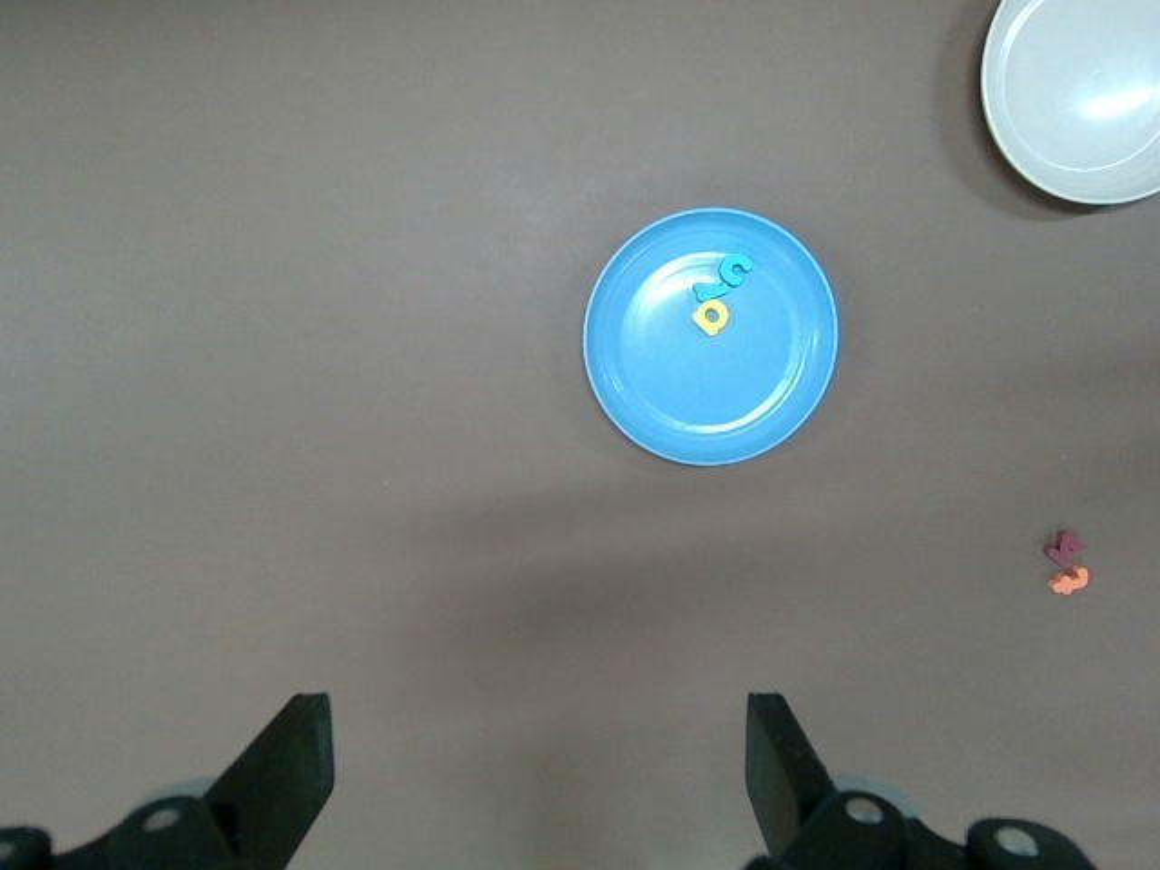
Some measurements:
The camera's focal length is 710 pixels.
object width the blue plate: 19.7 centimetres
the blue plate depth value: 55.2 centimetres
